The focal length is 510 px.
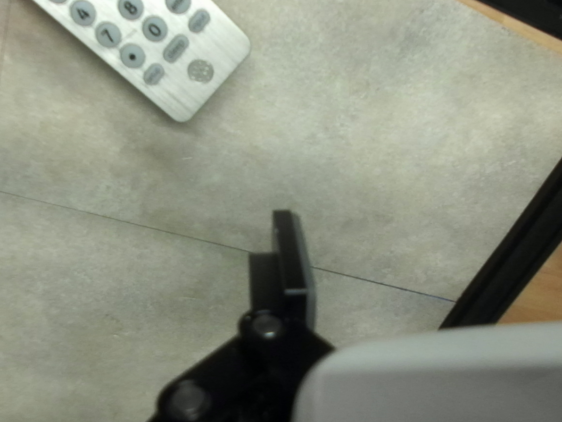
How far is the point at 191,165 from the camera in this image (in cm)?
26.2

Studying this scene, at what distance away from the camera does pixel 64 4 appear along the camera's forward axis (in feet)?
0.644

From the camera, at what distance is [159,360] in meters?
0.330

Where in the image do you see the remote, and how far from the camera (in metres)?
(129, 26), 0.203 metres

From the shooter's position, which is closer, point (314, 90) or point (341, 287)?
point (314, 90)

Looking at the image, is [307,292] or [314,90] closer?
[307,292]

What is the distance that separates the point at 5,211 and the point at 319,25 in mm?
183

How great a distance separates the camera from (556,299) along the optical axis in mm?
356

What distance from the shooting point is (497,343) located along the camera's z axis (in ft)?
0.268

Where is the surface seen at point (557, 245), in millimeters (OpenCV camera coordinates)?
(175, 22, 330)

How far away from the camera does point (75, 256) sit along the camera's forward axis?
279mm

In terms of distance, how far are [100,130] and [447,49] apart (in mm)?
173

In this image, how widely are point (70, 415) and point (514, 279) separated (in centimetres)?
30.8

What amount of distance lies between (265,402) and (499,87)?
0.221 meters

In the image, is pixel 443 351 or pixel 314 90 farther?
pixel 314 90

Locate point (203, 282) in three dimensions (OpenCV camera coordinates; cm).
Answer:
(-4.6, 4.3, 30.2)

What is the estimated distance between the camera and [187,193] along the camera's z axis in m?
0.270

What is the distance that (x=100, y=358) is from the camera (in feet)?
1.053
